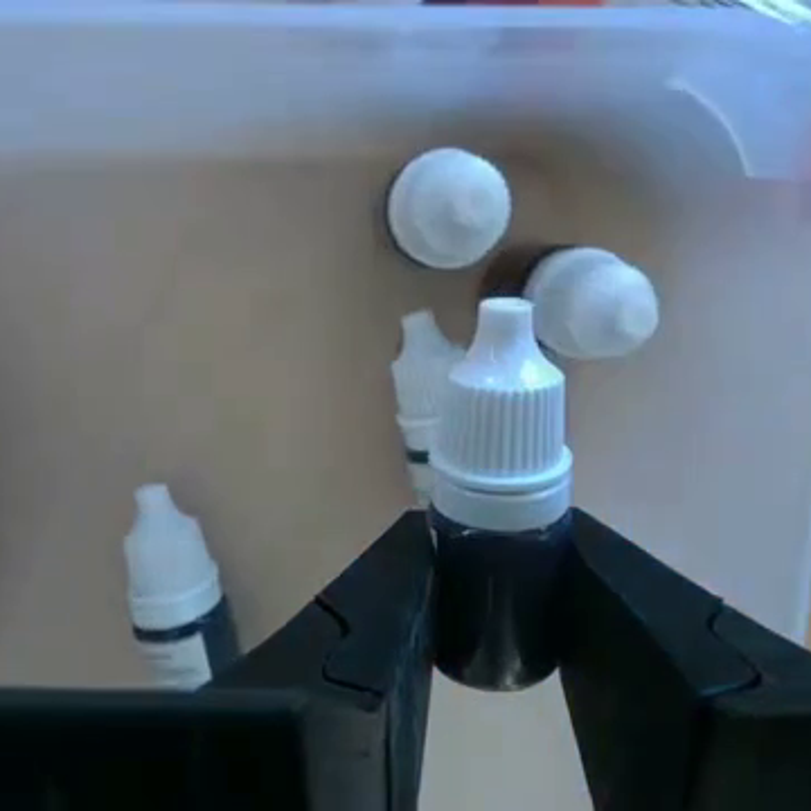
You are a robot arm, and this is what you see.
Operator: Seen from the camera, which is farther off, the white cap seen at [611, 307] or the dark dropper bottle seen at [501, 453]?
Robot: The white cap
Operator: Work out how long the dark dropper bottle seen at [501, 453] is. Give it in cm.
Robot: Around 4.9 centimetres
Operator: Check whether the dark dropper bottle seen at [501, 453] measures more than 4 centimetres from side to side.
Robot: No
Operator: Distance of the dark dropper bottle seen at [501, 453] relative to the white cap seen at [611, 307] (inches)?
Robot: Around 2.0 inches
